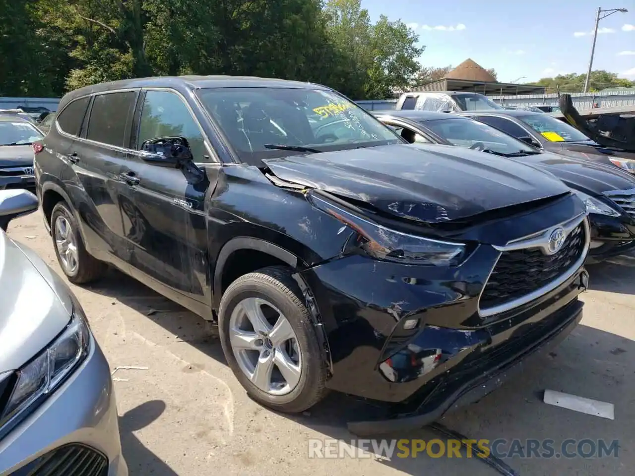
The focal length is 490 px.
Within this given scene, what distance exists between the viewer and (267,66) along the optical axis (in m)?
35.6

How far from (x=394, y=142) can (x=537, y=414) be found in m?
2.08

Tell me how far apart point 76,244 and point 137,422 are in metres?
2.30

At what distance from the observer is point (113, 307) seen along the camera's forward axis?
439 cm

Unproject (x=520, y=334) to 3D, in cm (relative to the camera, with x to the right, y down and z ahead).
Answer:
(103, 49, 251)

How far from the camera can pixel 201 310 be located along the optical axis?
3191 millimetres

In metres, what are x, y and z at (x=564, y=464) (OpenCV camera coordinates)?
(1.22, 1.13, 2.45)

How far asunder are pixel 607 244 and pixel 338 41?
42.0 m

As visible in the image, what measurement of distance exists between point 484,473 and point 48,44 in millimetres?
37680

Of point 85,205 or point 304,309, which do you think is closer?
point 304,309

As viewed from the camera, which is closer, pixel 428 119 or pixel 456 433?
pixel 456 433

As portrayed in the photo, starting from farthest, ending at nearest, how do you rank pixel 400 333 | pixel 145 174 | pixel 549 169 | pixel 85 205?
1. pixel 549 169
2. pixel 85 205
3. pixel 145 174
4. pixel 400 333

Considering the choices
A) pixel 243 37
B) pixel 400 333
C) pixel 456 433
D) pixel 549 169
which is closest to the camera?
pixel 400 333

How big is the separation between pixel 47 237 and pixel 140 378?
4413mm

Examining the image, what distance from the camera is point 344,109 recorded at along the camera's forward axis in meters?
3.96

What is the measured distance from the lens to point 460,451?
2.54m

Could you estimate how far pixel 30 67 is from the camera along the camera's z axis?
30.9 metres

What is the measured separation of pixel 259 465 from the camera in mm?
2479

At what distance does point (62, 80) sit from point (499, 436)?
40.0 meters

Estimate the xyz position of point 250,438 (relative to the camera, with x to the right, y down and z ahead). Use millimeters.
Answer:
(-360, 1080, 2666)

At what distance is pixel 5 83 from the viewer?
3105 cm

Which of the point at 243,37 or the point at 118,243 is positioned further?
the point at 243,37

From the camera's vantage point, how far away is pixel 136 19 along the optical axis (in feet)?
102
